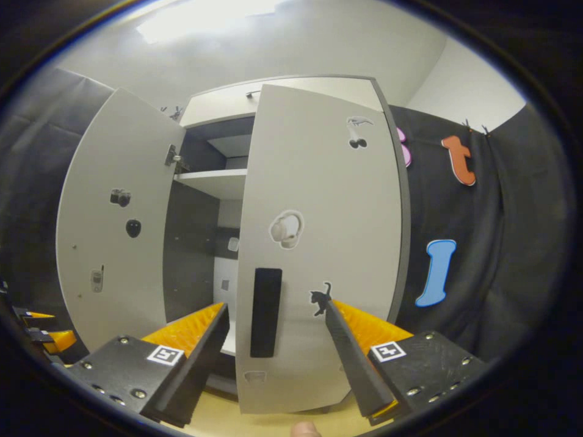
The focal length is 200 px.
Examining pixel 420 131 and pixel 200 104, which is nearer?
pixel 200 104

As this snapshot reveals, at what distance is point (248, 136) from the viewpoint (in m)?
0.501

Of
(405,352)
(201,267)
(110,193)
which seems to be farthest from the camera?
(201,267)

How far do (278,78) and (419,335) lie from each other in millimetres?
618

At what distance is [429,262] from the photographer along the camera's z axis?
63.4cm

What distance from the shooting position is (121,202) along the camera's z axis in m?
0.258

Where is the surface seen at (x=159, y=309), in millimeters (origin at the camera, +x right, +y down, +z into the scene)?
(-318, 251, 350)

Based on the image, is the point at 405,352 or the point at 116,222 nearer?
the point at 405,352

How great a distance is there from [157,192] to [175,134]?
0.176 meters

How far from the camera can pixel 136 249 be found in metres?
0.300

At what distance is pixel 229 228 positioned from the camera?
64.9cm

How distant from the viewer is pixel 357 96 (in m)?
0.364

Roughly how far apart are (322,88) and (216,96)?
0.291m

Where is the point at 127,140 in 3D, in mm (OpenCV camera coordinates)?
(-299, -169, 242)

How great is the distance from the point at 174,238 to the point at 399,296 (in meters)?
0.529

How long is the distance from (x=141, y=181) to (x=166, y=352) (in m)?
0.379

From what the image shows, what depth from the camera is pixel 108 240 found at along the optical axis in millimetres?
229

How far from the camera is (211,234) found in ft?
2.036

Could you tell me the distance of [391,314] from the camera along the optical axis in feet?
0.937

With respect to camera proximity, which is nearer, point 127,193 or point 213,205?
point 127,193

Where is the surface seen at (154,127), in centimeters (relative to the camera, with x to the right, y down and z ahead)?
(-28.9, -23.0, 30.6)

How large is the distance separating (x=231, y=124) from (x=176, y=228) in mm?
337

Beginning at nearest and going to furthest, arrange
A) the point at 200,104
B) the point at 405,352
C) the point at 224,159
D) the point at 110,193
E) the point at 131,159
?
the point at 405,352, the point at 110,193, the point at 131,159, the point at 200,104, the point at 224,159
